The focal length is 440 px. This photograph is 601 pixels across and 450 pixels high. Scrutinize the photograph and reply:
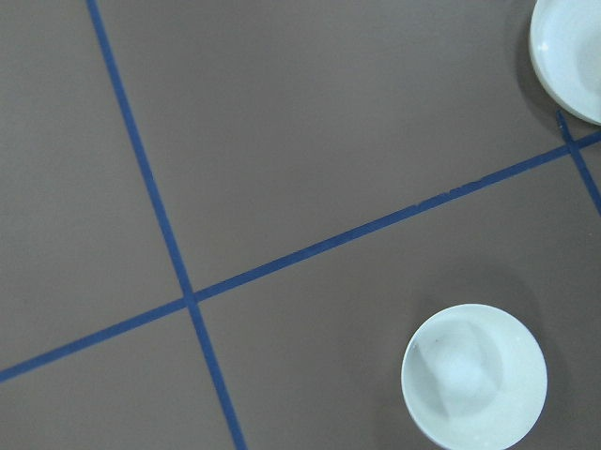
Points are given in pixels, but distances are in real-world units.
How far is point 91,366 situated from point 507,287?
38.6cm

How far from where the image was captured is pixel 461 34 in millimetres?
442

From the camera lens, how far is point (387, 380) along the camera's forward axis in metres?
0.39

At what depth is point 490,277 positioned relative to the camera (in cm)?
40.5

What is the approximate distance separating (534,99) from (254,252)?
1.027 feet

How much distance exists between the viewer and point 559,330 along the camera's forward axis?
1.304ft

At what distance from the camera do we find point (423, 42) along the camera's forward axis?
0.44 metres

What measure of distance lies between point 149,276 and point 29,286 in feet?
0.36

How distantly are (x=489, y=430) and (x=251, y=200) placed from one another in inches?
11.59

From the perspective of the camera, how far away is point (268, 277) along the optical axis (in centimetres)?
40.5

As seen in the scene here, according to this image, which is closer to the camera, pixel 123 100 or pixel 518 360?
pixel 518 360

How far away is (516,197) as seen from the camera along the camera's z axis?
16.39 inches

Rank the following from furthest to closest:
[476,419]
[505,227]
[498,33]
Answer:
[498,33] > [505,227] > [476,419]

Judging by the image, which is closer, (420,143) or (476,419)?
(476,419)

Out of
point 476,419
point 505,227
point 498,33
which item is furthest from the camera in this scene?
point 498,33

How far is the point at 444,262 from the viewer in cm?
40.7

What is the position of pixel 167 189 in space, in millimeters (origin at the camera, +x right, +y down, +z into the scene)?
(-127, -36, 415)

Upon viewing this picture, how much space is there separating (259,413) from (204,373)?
61mm

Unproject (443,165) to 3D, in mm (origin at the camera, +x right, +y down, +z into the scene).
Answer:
(137, -60, 421)

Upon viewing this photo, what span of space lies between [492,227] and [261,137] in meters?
0.24

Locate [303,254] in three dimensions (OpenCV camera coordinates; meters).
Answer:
(0.003, 0.025, 0.408)

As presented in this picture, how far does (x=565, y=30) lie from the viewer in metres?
0.42

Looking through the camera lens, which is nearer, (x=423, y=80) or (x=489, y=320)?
(x=489, y=320)
